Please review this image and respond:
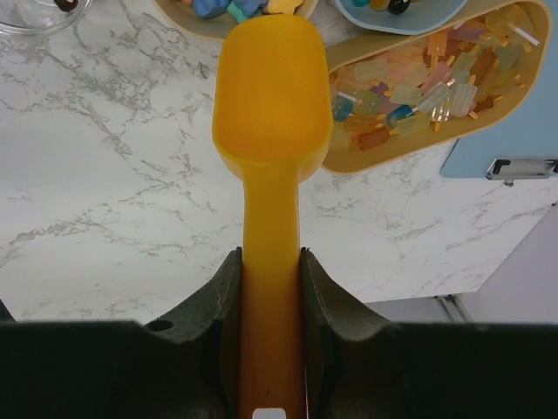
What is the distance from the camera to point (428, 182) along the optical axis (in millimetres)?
387

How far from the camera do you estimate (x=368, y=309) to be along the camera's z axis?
0.084 metres

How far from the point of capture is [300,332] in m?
0.119

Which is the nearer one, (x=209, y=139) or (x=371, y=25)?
(x=371, y=25)

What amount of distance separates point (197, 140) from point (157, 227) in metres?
0.113

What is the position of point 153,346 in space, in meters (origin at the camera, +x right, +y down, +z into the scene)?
(-0.016, 0.017, 0.042)

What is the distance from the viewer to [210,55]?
25.2 cm

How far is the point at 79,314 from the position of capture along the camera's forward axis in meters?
0.431

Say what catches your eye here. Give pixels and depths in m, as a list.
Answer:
- small blue bowl (403, 24): 0.229 m
- orange scoop (272, 87): 0.159 m

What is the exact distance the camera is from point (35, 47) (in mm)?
228

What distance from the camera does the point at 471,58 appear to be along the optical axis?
0.889 feet

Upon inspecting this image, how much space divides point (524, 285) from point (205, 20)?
566mm

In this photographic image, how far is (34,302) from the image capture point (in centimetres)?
39.9

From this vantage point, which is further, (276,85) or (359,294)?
(359,294)

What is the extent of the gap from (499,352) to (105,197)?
0.341 meters

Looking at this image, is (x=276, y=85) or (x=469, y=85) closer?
(x=276, y=85)

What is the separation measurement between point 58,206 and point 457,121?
0.371 meters

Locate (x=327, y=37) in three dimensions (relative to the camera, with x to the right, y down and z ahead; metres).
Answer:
(0.038, -0.132, 0.258)
